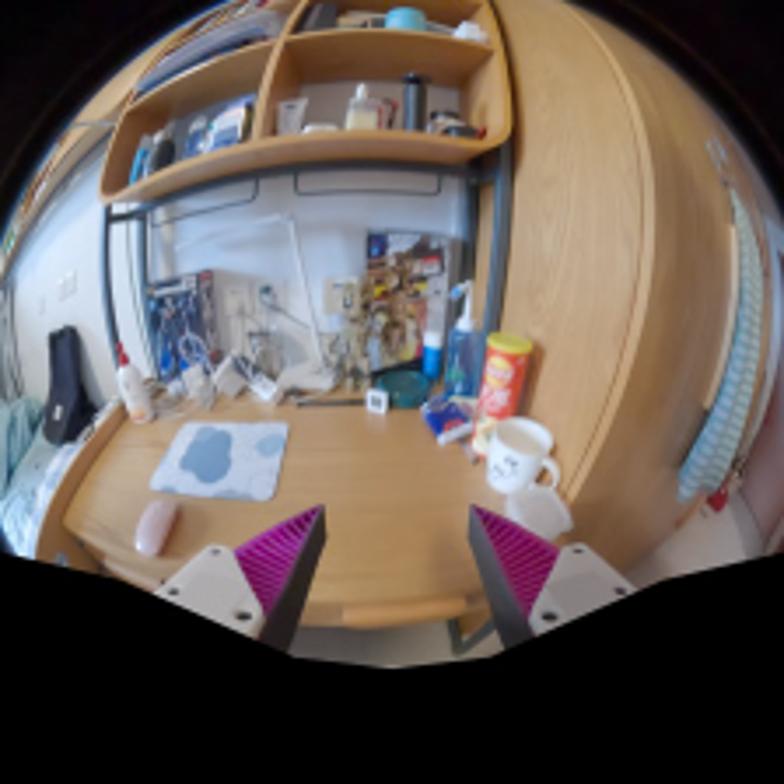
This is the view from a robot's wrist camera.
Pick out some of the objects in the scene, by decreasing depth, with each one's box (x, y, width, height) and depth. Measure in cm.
- white desk lamp: [248, 214, 88, 178]; 76.6 cm
- blue pump bottle: [444, 280, 39, 119]; 75.6 cm
- small white clock: [368, 388, 20, 25]; 66.5 cm
- blue snack packet: [420, 396, 52, 48]; 62.2 cm
- red chip canister: [472, 332, 60, 126]; 50.9 cm
- blue mouse pad: [150, 424, 137, 76]; 47.3 cm
- white mug: [486, 416, 74, 78]; 43.8 cm
- white plastic cup: [504, 483, 70, 59]; 41.0 cm
- pink computer mouse: [136, 500, 42, 56]; 29.9 cm

